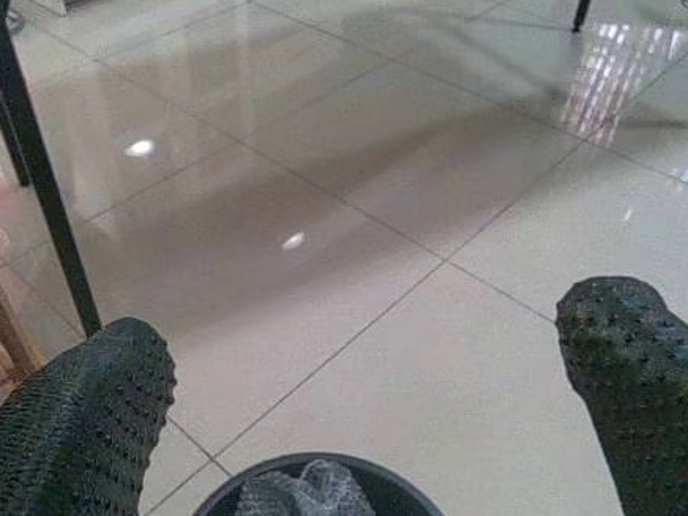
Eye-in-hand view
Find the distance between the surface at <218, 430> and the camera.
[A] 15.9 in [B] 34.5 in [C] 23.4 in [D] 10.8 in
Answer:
[B] 34.5 in
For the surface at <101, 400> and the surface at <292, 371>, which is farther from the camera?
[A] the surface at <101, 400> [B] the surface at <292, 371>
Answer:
[B] the surface at <292, 371>
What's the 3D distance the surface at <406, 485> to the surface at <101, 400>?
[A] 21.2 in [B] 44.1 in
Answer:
[A] 21.2 in
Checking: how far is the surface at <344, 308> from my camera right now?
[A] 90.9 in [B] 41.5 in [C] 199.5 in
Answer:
[B] 41.5 in
